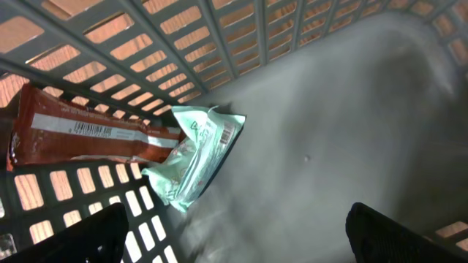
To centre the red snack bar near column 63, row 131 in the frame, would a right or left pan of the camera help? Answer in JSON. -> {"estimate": "left"}
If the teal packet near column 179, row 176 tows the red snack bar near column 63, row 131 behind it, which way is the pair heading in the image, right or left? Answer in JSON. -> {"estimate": "right"}
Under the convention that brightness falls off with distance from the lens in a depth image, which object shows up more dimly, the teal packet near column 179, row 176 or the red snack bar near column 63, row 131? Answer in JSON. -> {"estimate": "the teal packet"}
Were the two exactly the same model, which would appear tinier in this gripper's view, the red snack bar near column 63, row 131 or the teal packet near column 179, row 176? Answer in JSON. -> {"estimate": "the teal packet"}
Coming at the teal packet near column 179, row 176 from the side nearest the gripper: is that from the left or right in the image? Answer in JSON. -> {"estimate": "right"}
